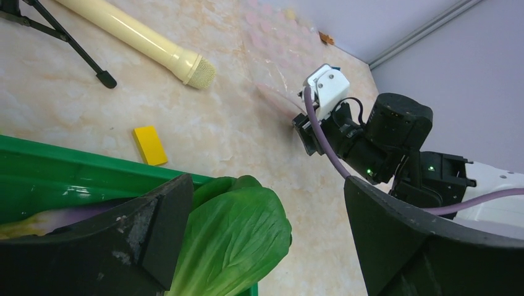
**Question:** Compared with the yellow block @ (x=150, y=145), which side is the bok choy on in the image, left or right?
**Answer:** Right.

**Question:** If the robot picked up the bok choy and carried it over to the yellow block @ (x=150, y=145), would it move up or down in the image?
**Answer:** Up.

